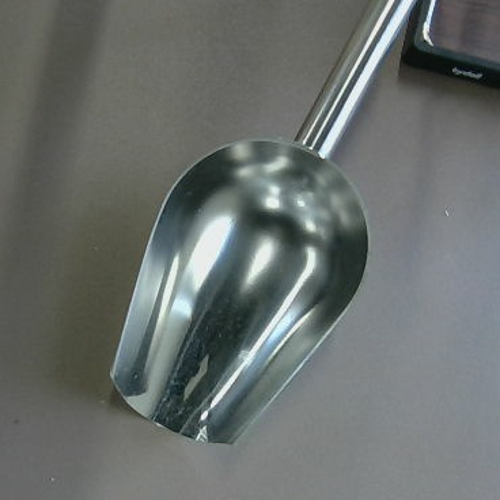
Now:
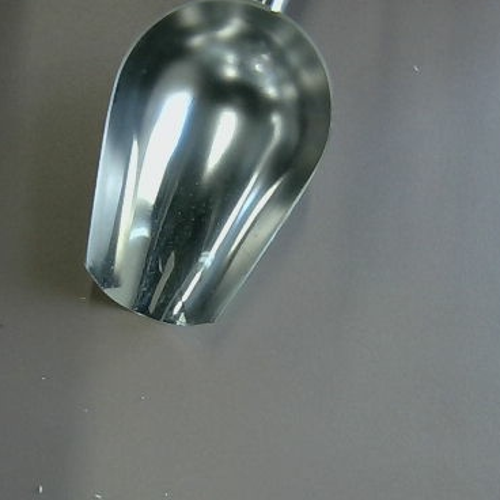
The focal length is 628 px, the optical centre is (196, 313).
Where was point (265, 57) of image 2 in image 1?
[307, 194]
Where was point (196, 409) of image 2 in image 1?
out of view
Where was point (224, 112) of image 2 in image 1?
[264, 238]
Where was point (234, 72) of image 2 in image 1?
[276, 204]
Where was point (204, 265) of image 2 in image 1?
[229, 383]
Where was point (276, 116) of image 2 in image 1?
[312, 248]
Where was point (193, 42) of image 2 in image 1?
[240, 173]
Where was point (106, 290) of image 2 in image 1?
[127, 397]
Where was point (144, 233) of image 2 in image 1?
[173, 344]
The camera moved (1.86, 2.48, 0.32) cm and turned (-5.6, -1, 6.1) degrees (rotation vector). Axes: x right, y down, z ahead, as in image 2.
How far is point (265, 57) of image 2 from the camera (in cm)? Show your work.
Match in image 1: (307, 194)
Lens distortion: small
Without the rotation = (307, 194) rotated by (5.6, 1, -6.1) degrees = (304, 116)
Shift in y = 116 - 57 = 59 px
Pixels from centre = 116 - 313 = -197 px
Depth = (focal length · move down - pixels from centre · move ahead) / shift = (628 · 2.48 - (-197) · 0.32) / 59 = (1557.44 - (-63.04)) / 59 = 1620.48 / 59 = 27.5 cm
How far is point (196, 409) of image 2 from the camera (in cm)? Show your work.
Match in image 1: out of view, so can't triangulate
Estimated depth ≈ 31.6 cm
